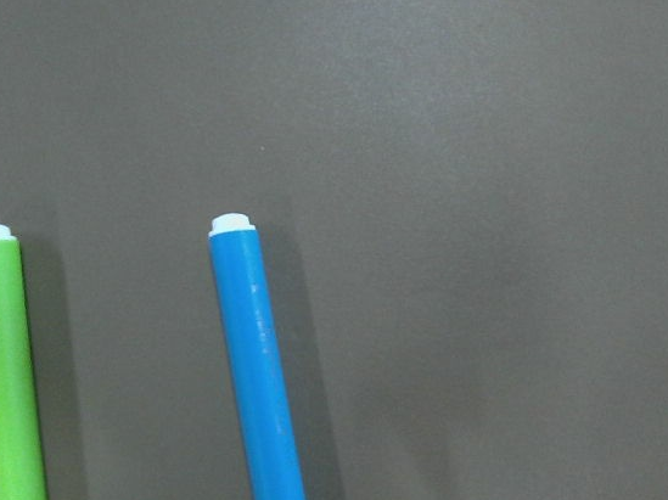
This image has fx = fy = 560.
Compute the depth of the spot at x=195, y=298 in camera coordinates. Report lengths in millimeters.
Somewhere near 187 mm.

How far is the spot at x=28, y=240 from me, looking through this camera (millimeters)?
Approximately 188 mm.

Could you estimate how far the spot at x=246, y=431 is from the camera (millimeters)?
Roughly 166 mm.

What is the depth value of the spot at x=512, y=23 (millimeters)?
Maybe 190 mm.

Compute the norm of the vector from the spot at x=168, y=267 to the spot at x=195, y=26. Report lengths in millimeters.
About 84 mm.

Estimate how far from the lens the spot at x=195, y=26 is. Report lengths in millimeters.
Somewhere near 193 mm.

